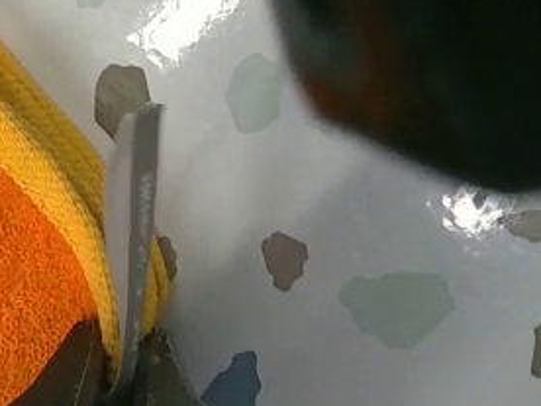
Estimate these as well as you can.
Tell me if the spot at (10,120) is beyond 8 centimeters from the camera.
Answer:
Yes
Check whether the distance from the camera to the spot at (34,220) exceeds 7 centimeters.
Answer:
Yes
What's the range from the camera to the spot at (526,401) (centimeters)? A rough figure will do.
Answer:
Approx. 15 centimeters
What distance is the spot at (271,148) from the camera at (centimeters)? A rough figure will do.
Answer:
Approx. 14 centimeters
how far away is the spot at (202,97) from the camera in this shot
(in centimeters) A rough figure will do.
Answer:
Approx. 14 centimeters
